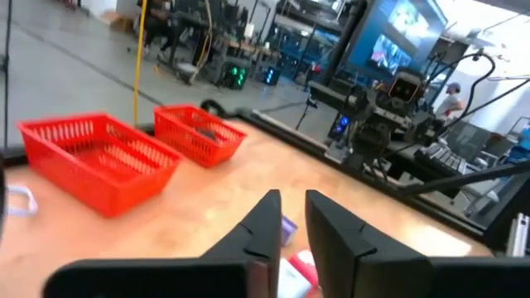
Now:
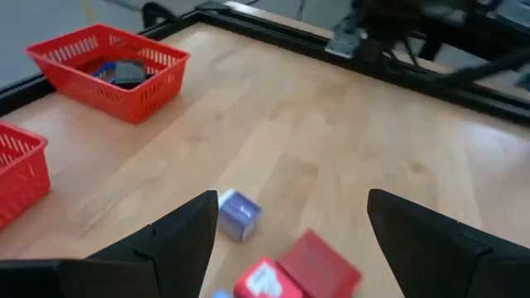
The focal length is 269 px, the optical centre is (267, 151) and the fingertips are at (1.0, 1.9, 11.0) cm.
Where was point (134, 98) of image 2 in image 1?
[217, 151]
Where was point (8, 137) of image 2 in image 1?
[156, 152]
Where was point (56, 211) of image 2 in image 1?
[166, 205]
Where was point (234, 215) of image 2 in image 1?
[282, 225]
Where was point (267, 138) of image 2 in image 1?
[290, 197]
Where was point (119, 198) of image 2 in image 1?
[205, 207]
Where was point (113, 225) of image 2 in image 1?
[204, 220]
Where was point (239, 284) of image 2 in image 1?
[294, 256]
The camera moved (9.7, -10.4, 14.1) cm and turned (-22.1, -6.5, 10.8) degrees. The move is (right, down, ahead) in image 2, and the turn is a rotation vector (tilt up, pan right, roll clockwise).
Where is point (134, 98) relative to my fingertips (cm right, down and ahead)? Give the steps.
Match in image 1: (217, 151)
Lens distortion: small
With the camera's turn undone = (217, 151) rotated by (22.1, 6.5, -10.8) degrees = (236, 51)
Disparity in x = 236 - 134 = 102 px
Pixels from centre = 236 - 267 = -31 px
Depth = (focal length × move right - pixels from centre × move ahead) / disparity = (269 × 9.7 - (-31) × 14.1) / 102 = (2609.3 - (-437.1)) / 102 = 3046.4 / 102 = 29.9 cm
Right of the camera = (x - centre x) × depth / focal length = (134 - 267) × 29.9 / 269 = -14.8 cm
Down from the camera = (y - centre y) × depth / focal length = (98 - 151) × 29.9 / 269 = -5.9 cm
From the fingertips = (right, down, depth) - fingertips = (-14.8, -5.9, 29.9) - (1.0, 1.9, 11.0) = (-15.8, -7.8, 18.9) cm
Would closing now pinch that exact spot? no
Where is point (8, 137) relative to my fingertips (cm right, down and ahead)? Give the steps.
Match in image 1: (156, 152)
Lens distortion: small
With the camera's turn undone = (156, 152) rotated by (22.1, 6.5, -10.8) degrees = (177, 65)
Disparity in x = 177 - 8 = 169 px
Pixels from centre = 177 - 267 = -90 px
Depth = (focal length × move right - pixels from centre × move ahead) / disparity = (269 × 9.7 - (-90) × 14.1) / 169 = (2609.3 - (-1269)) / 169 = 3878.3 / 169 = 22.9 cm
Right of the camera ≈ -22.3 cm
Down from the camera ≈ -1.2 cm
From the fingertips = (right, down, depth) - fingertips = (-22.3, -1.2, 22.9) - (1.0, 1.9, 11.0) = (-23.3, -3.1, 11.9) cm
Would closing now pinch that exact spot? no
